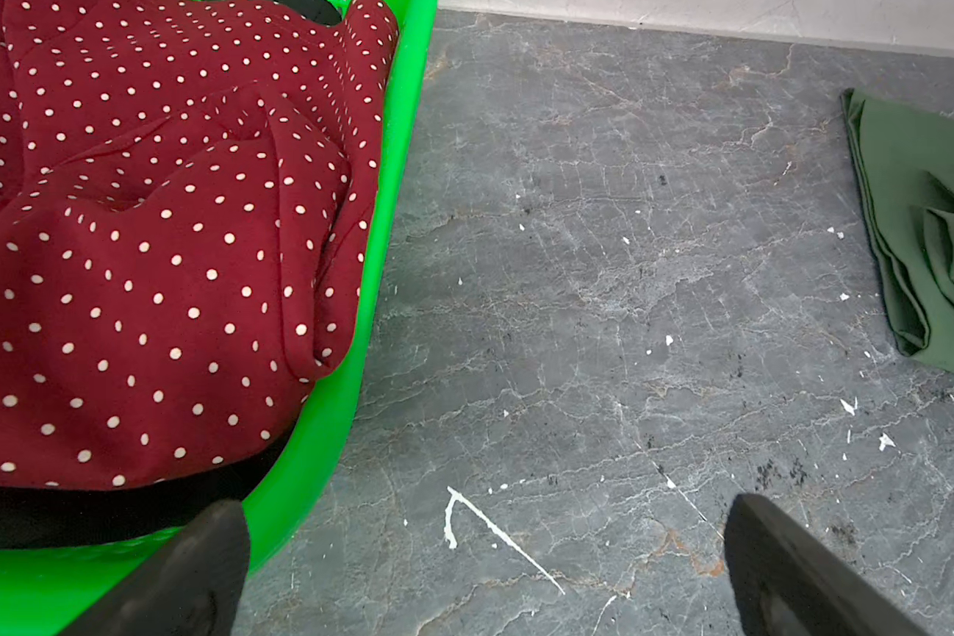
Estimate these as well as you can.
If this photo were flipped left to right, which half would the red polka-dot skirt at (x=79, y=160) appear in, right or left?
Right.
If a plan requires the red polka-dot skirt at (x=79, y=160) to be left of the gripper in the camera view, is that requirement met?
Yes.
